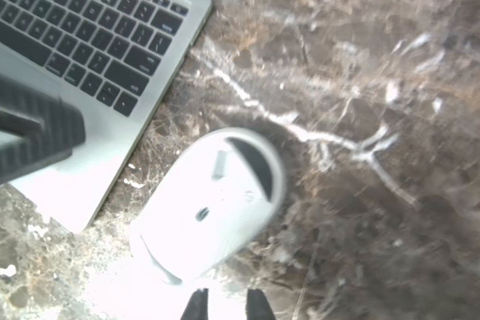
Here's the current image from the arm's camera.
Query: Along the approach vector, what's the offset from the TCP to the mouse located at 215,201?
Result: About 5.3 cm
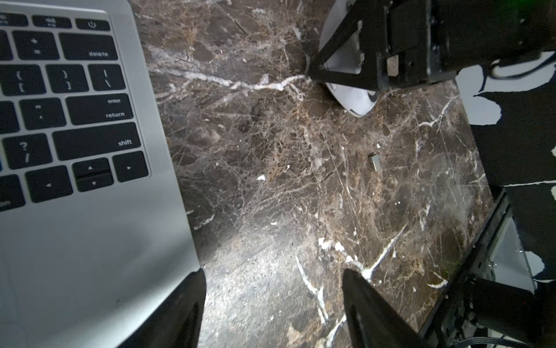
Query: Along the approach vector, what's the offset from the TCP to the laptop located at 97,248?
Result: About 2.0 cm
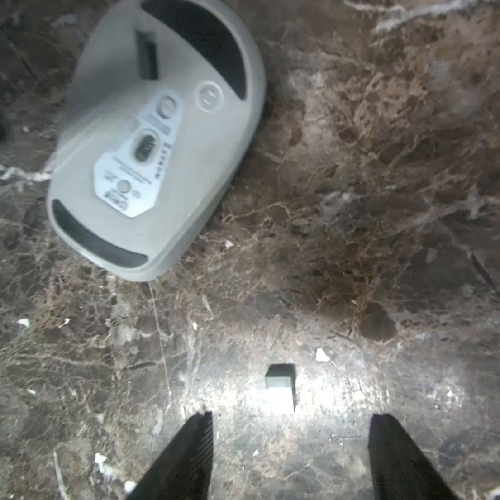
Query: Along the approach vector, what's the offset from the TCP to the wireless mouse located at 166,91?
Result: About 4.7 cm
